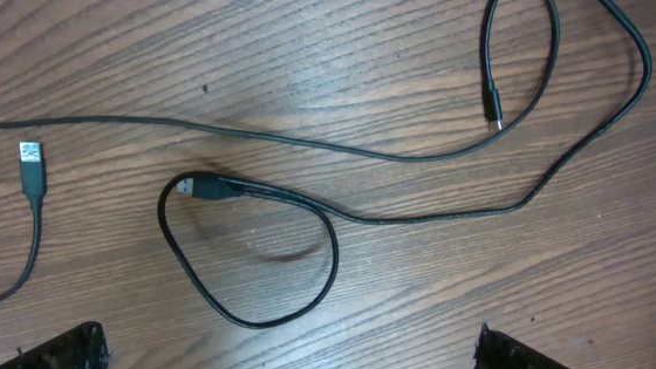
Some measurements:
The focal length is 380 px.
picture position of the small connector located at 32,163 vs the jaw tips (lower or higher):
higher
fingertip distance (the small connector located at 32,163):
26.3 centimeters
